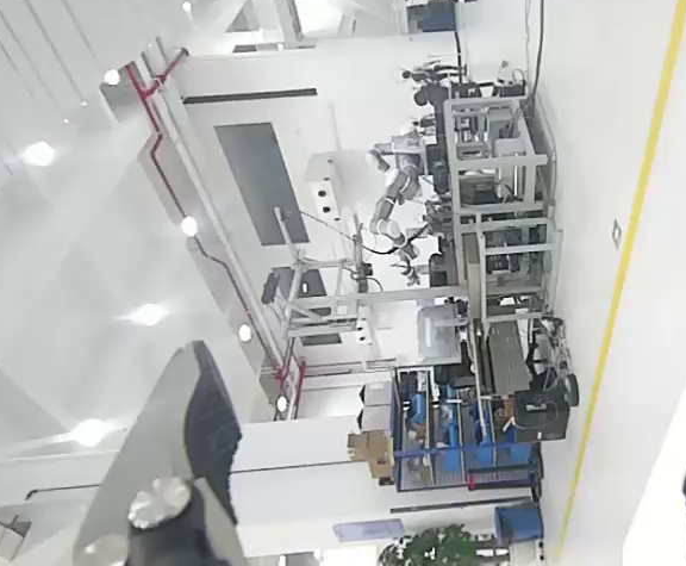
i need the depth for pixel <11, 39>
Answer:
203.0 inches.
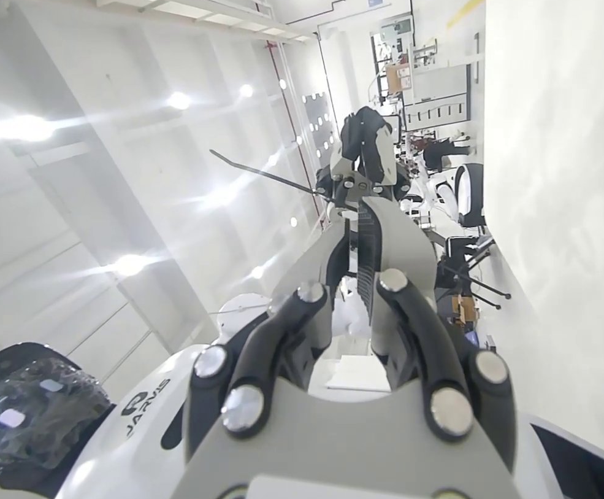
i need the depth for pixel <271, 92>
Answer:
324.7 inches.
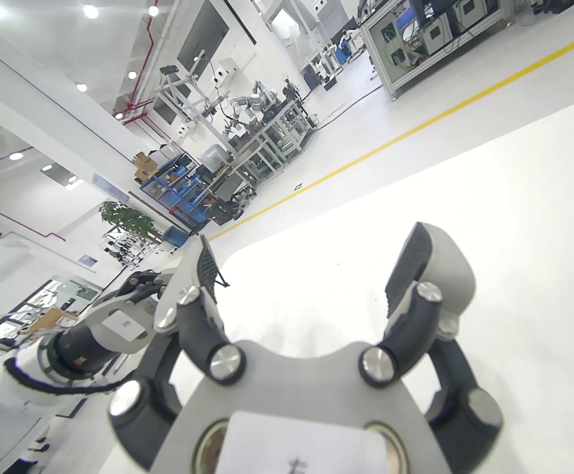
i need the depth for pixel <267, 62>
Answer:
245.4 inches.
